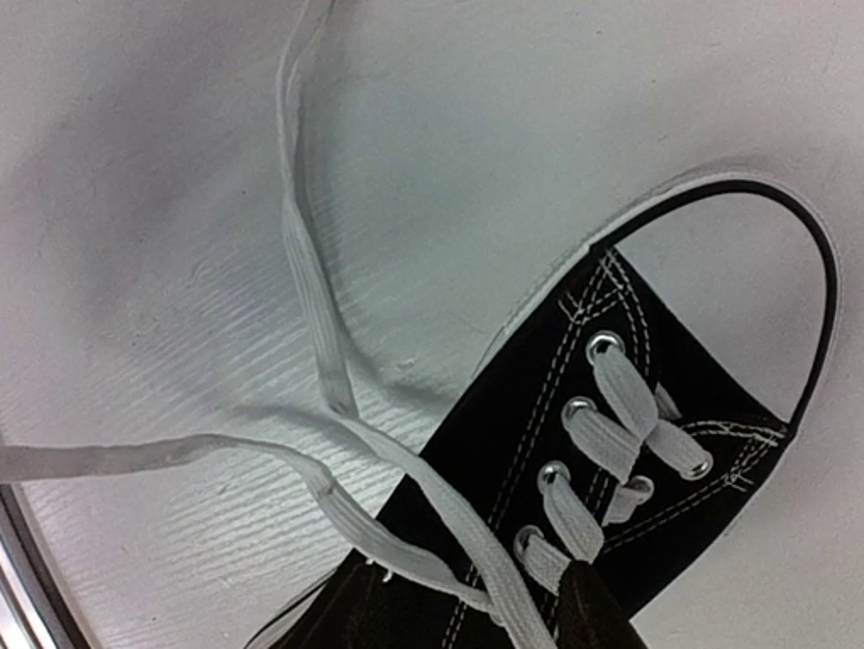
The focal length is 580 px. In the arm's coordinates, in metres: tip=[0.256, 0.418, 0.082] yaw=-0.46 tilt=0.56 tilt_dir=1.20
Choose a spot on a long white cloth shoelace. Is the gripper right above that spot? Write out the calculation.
Long white cloth shoelace: pixel (612, 443)
Where the gripper would land: (493, 513)
Offset right in the image: about 0.027 m
Offset up in the image: about 0.019 m
Image right, in the arm's axes = (cos(yaw), sin(yaw)) = (cos(-0.46), sin(-0.46)) = (0.896, -0.444)
Image up, in the arm's axes = (-sin(yaw), cos(yaw)) = (0.444, 0.896)
Move = offset right * image right + offset up * image up = 0.027 * (0.896, -0.444) + 0.019 * (0.444, 0.896) = (0.033, 0.005) m
New position = tip + move = (0.256, 0.418) + (0.033, 0.005) = (0.289, 0.423) m
Length of the move = sqrt(0.033^2 + 0.005^2) = 0.033 m
Lined up (within 0.02 m)? 0.033 >= 0.02, so no
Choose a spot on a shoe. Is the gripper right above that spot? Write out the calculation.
Shoe: pixel (639, 399)
Where the gripper would land: (493, 513)
Offset right in the image: about 0.034 m
Offset up in the image: about 0.029 m
Image right, in the arm's axes = (cos(yaw), sin(yaw)) = (cos(-0.46), sin(-0.46)) = (0.896, -0.444)
Image up, in the arm's axes = (-sin(yaw), cos(yaw)) = (0.444, 0.896)
Move = offset right * image right + offset up * image up = 0.034 * (0.896, -0.444) + 0.029 * (0.444, 0.896) = (0.043, 0.011) m
New position = tip + move = (0.256, 0.418) + (0.043, 0.011) = (0.299, 0.429) m
Length of the move = sqrt(0.043^2 + 0.011^2) = 0.044 m
Lined up (within 0.02 m)? 0.044 >= 0.02, so no
